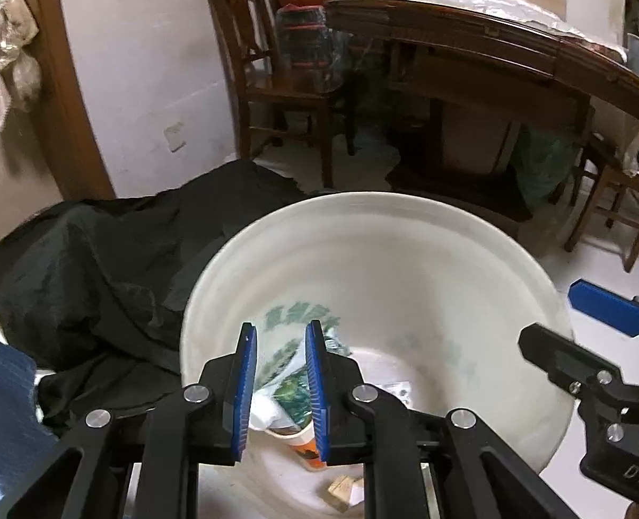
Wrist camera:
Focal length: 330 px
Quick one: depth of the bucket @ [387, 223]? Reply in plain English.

The camera is separated from the bucket @ [387, 223] by 26.9 cm.

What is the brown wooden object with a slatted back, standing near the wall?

It is a wooden chair.

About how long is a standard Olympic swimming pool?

An Olympic swimming pool is 50 metres long.

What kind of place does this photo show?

A room with wooden furniture

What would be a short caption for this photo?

Robot gripper over a bin

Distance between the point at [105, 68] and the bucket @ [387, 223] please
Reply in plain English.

As the crow flies, the point at [105, 68] to the bucket @ [387, 223] is 87.6 cm.

